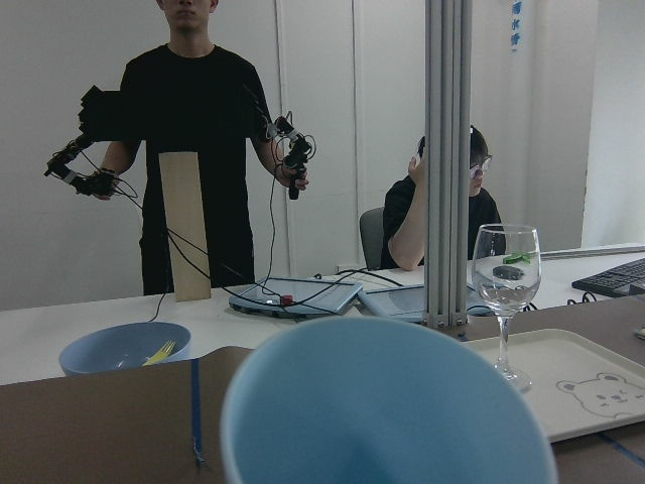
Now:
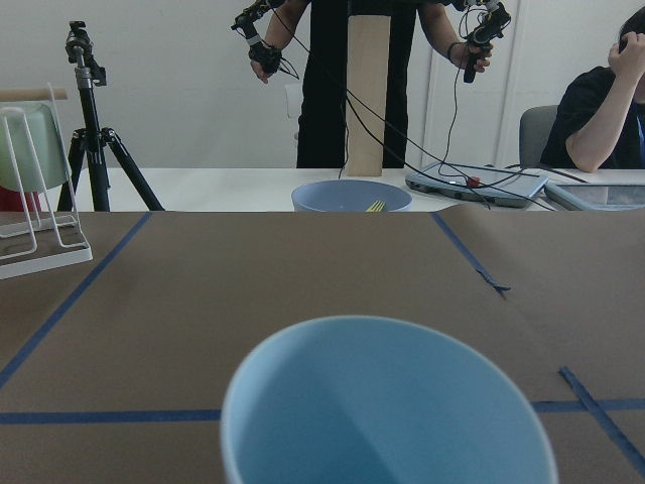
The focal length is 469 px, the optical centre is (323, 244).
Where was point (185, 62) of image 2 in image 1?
[32, 189]
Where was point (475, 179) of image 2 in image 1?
[287, 298]
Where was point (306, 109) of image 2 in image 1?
[145, 232]
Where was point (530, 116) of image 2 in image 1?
[365, 218]
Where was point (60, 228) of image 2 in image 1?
out of view
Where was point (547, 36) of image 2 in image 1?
[384, 142]
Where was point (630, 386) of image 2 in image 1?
out of view
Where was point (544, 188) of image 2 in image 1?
[357, 296]
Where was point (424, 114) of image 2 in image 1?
[286, 218]
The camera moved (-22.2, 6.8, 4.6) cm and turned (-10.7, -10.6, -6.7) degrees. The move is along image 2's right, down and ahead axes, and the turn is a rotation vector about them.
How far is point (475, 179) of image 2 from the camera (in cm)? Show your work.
In image 1: (287, 298)
Lens distortion: small
With the camera's turn undone = (287, 298) rotated by (10.7, 10.6, 6.7) degrees = (373, 211)
Disparity in x = 373 − 475 = -102 px
Pixels from centre = 373 − 323 = 50 px
Depth = (focal length × move right − pixels from centre × move ahead) ÷ disparity = (469 × (-22.2) − 50 × 4.6) ÷ (-102) = (-10411.8 − 230) ÷ (-102) = -10641.8 ÷ (-102) = 104.3 cm
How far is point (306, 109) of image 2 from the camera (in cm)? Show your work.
In image 1: (145, 232)
Lens distortion: small
With the camera's turn undone = (145, 232) rotated by (10.7, 10.6, 6.7) degrees = (243, 130)
Disparity in x = 243 − 306 = -63 px
Pixels from centre = 243 − 323 = -80 px
Depth = (focal length × move right − pixels from centre × move ahead) ÷ disparity = (469 × (-22.2) − (-80) × 4.6) ÷ (-63) = (-10411.8 − (-368)) ÷ (-63) = -10043.8 ÷ (-63) = 159.4 cm
